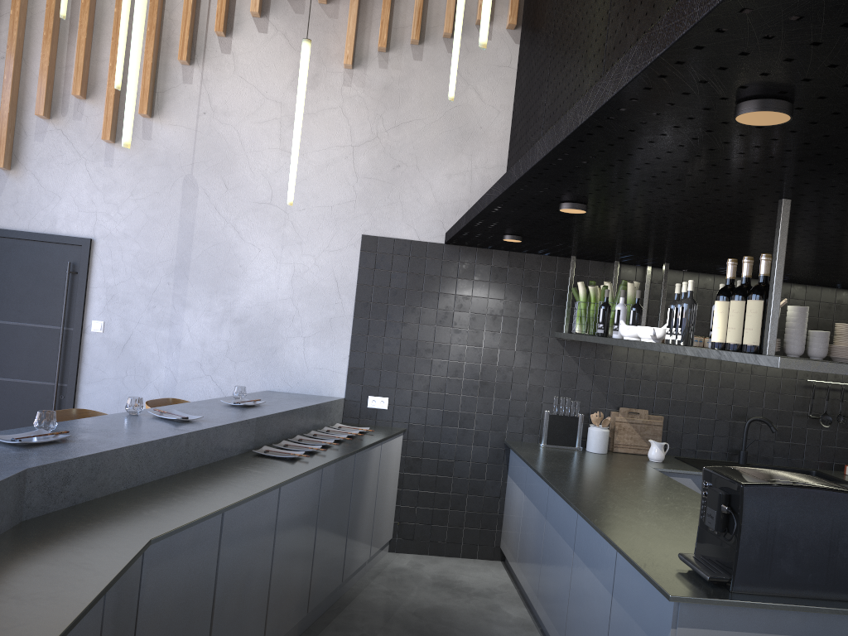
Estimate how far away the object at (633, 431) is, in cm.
548.1
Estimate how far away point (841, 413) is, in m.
5.56
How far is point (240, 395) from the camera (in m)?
4.50
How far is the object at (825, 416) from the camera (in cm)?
557.3
